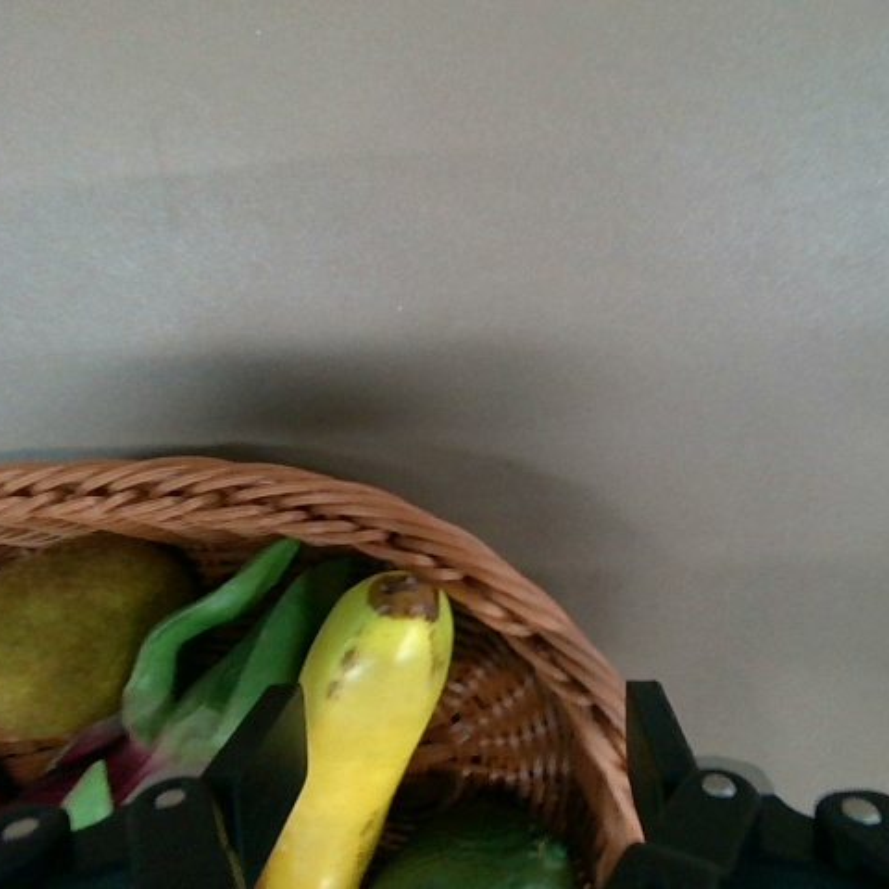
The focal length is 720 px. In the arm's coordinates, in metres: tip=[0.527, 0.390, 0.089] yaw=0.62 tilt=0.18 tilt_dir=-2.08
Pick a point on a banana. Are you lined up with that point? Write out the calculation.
Banana: pixel (378, 662)
Where the gripper would land: (520, 569)
Gap right in the image ≈ -0.020 m
Gap up in the image ≈ 0.010 m, after correcting for the viewing angle (in raw pixels, the point is below the landing spot)
Image right, in the arm's axes = (cos(yaw), sin(yaw)) = (cos(0.62), sin(0.62)) = (0.814, 0.581)
Image up, in the arm's axes = (-sin(yaw), cos(yaw)) = (-0.581, 0.814)
Move = gap right * image right + gap up * image up = -0.020 * (0.814, 0.581) + 0.010 * (-0.581, 0.814) = (-0.022, -0.003) m
New position = tip + move = (0.527, 0.390) + (-0.022, -0.003) = (0.505, 0.387) m
Distance to move = sqrt((-0.022)^2 + (-0.003)^2) = 0.022 m
Lined up (within 0.02 m)? 0.022 >= 0.02, so no
